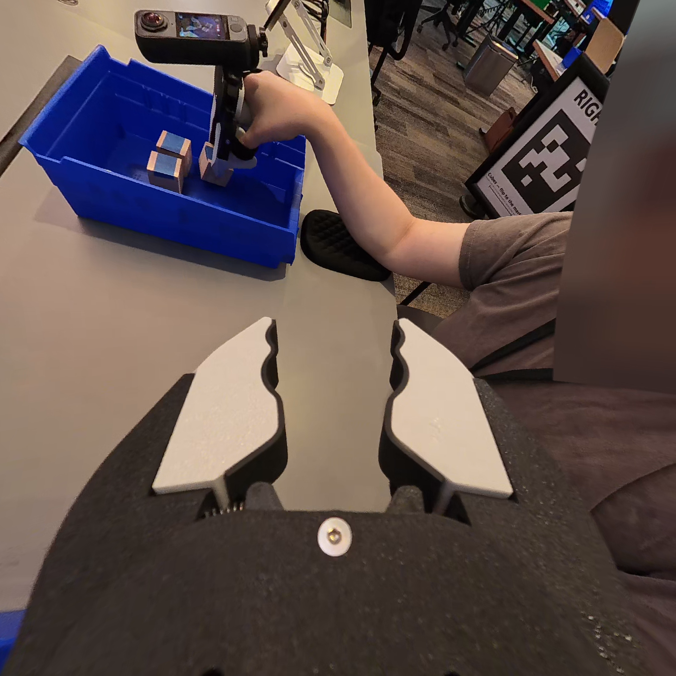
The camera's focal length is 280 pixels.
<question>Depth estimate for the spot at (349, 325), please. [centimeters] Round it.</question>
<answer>Depth: 48 cm.</answer>
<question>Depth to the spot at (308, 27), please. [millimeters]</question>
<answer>About 781 mm from the camera.</answer>
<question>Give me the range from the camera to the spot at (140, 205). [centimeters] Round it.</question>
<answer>That's 35 cm.</answer>
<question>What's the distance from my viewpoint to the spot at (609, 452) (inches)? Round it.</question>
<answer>I'd say 10 in.</answer>
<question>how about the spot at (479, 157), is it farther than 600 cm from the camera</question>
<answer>no</answer>
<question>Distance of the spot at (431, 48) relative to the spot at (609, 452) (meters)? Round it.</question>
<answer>About 4.73 m, straight-line.</answer>
